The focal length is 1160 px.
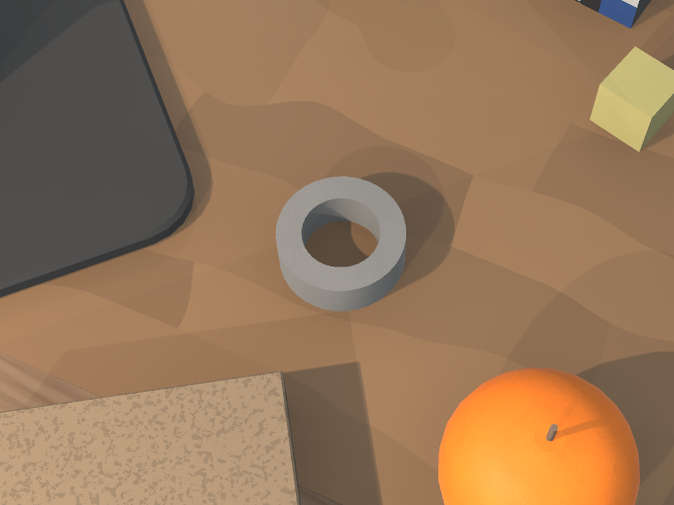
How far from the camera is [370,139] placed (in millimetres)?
515

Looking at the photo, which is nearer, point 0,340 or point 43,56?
point 0,340

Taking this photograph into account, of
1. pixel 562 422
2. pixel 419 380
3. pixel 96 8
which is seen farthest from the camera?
pixel 96 8

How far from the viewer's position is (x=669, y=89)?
49.1 cm

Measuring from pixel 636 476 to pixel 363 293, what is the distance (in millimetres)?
131

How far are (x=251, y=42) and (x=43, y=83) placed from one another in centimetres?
9.5

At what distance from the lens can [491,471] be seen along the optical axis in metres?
0.382

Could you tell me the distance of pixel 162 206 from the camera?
491 mm

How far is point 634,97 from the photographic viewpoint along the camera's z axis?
490 mm

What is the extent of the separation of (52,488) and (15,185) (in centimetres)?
14.3

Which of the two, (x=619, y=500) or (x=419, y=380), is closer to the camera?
(x=619, y=500)

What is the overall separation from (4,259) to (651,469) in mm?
271

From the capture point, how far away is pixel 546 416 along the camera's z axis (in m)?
0.385

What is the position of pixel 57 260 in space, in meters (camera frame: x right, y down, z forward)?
(-0.114, 0.003, 0.480)

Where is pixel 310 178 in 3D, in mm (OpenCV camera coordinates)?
(-12, -32, 507)

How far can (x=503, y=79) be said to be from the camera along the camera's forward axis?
0.528 metres

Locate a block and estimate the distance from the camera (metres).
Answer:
(637, 98), 0.489 metres

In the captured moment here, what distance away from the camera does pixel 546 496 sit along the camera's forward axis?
0.376 m
